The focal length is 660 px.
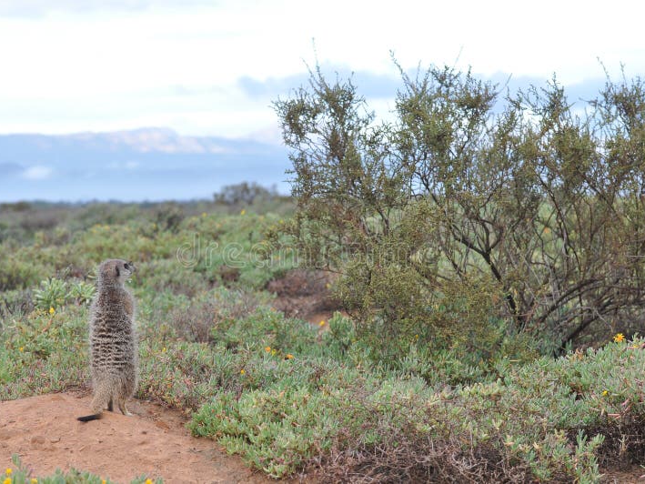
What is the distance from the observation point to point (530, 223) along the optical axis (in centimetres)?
721

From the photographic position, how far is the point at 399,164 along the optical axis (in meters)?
6.83

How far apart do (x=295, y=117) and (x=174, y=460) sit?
155 inches

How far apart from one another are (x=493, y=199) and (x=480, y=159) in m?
0.44

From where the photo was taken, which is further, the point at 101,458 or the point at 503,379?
the point at 503,379

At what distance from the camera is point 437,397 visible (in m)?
4.69

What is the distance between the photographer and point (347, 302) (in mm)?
6781

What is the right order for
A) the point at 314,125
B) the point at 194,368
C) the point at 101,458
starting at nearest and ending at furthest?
1. the point at 101,458
2. the point at 194,368
3. the point at 314,125

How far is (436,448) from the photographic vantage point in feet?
14.6

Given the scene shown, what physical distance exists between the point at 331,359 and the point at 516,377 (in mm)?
1753

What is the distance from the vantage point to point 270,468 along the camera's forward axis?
440cm

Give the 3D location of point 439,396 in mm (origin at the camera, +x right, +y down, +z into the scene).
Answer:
(837, 1100, 4730)

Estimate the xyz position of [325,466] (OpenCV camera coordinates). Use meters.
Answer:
(0.02, 1.48, 4.37)

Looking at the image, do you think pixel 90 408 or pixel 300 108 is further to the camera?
pixel 300 108

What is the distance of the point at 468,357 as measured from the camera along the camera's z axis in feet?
21.1

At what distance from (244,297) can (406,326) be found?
3.17m

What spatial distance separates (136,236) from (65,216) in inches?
436

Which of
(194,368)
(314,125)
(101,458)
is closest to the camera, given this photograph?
(101,458)

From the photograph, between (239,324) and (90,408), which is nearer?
(90,408)

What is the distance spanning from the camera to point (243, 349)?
665 centimetres

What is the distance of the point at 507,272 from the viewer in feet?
23.3

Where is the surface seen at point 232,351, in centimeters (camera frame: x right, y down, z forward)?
(-98, 119, 715)

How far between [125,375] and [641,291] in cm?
539
